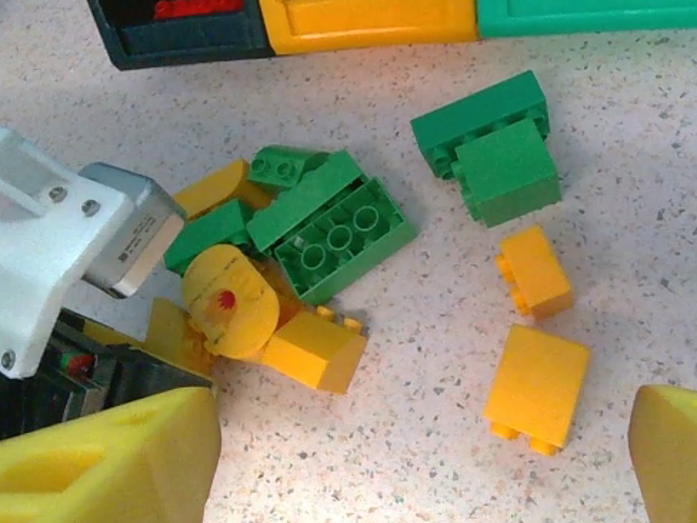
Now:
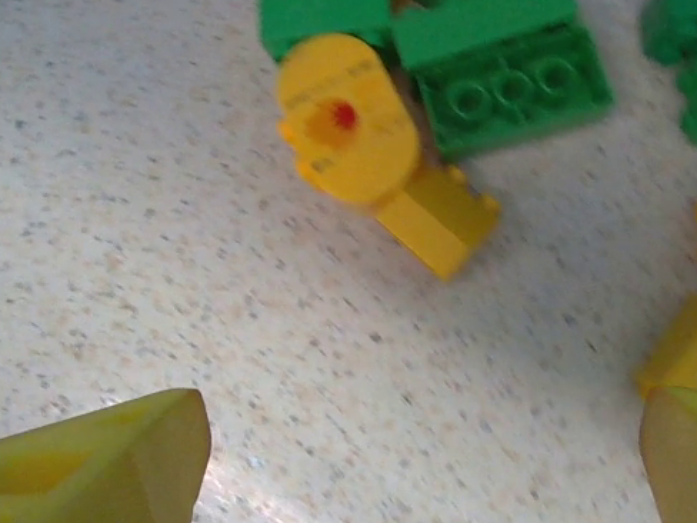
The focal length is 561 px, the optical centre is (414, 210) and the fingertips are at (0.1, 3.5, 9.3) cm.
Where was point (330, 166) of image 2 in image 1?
[223, 337]
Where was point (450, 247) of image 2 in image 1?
[318, 367]
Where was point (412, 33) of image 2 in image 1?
[259, 227]
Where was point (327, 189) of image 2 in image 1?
[226, 354]
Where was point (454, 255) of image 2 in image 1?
[318, 370]
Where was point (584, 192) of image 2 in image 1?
[423, 290]
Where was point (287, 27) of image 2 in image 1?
[184, 252]
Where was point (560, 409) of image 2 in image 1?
[450, 465]
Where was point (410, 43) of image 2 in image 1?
[260, 234]
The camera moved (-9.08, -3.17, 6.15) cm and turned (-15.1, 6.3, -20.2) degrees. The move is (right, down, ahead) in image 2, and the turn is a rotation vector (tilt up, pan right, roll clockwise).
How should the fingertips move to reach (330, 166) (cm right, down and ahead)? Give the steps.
Same point in image 1: (223, 337)
Lens distortion: small
Corrected for the turn = (223, 337) rotated by (15.1, -6.3, 20.2) degrees = (146, 105)
Disparity in x = 146 - 330 = -184 px
Pixels from centre = 146 - 414 = -268 px
Depth = (focal length · move right - pixels from centre · move ahead) / disparity = (561 · (-9.08) - (-268) · 6.15) / (-184) = (-5093.88 - (-1648.2)) / (-184) = -3445.68 / (-184) = 18.7 cm
Right of the camera = (x - centre x) · depth / focal length = (330 - 414) · 18.7 / 561 = -2.8 cm
Down from the camera = (y - centre y) · depth / focal length = (166 - 210) · 18.7 / 561 = -1.5 cm
Offset = (right, down, depth) - fingertips = (-2.8, -1.5, 18.7) - (0.1, 3.5, 9.3) = (-2.9, -5.0, 9.4) cm
Between the fingers? no
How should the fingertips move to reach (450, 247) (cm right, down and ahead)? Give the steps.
Same point in image 1: (318, 367)
Lens distortion: small
Corrected for the turn = (318, 367) rotated by (15.1, -6.3, 20.2) degrees = (235, 167)
Disparity in x = 235 - 450 = -215 px
Pixels from centre = 235 - 414 = -179 px
Depth = (focal length · move right - pixels from centre · move ahead) / disparity = (561 · (-9.08) - (-179) · 6.15) / (-215) = (-5093.88 - (-1100.85)) / (-215) = -3993.03 / (-215) = 18.6 cm
Right of the camera = (x - centre x) · depth / focal length = (450 - 414) · 18.6 / 561 = 1.2 cm
Down from the camera = (y - centre y) · depth / focal length = (247 - 210) · 18.6 / 561 = 1.2 cm
Offset = (right, down, depth) - fingertips = (1.2, 1.2, 18.6) - (0.1, 3.5, 9.3) = (1.1, -2.3, 9.3) cm
Between the fingers? no
